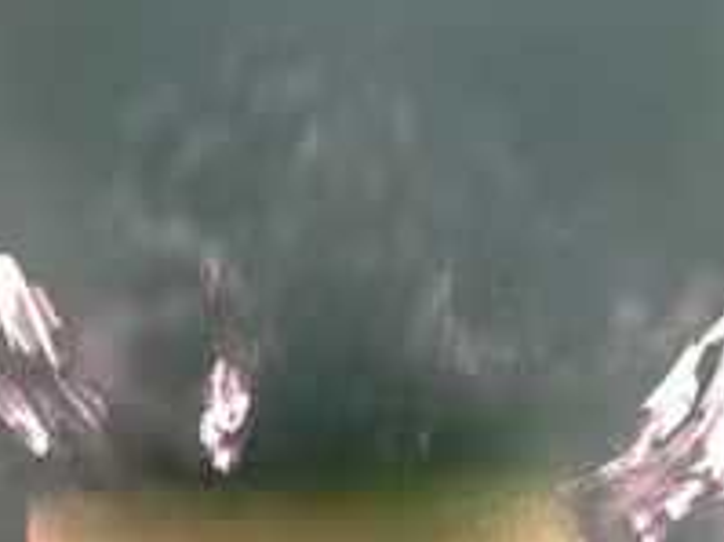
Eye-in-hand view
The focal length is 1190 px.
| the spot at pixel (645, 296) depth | 0.09 m |
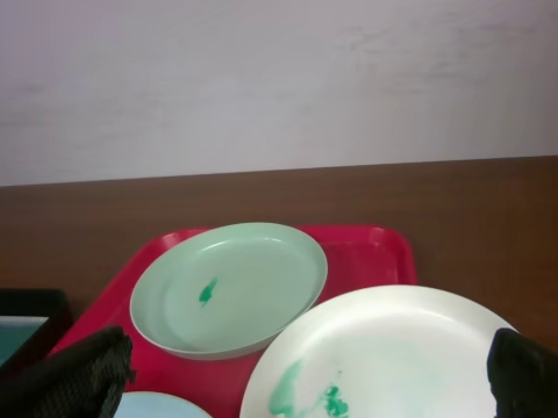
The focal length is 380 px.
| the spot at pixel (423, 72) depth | 0.53 m |
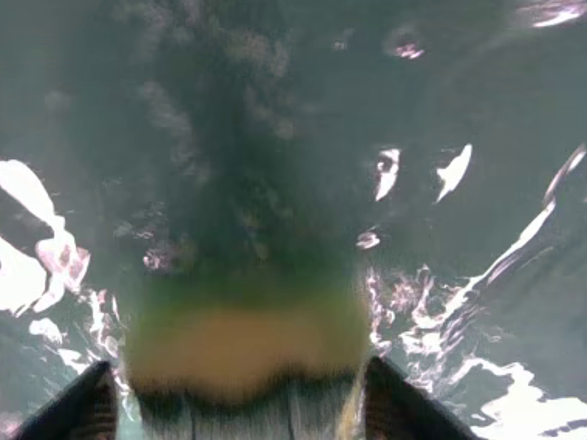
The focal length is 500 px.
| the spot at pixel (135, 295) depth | 0.09 m |
